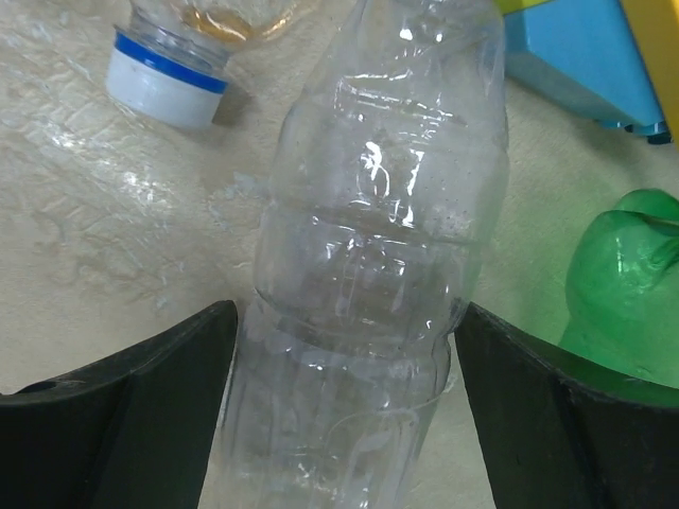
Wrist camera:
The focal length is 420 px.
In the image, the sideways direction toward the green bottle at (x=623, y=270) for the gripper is right.
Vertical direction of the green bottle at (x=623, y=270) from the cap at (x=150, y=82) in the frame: down
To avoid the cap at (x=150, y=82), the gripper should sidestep right.
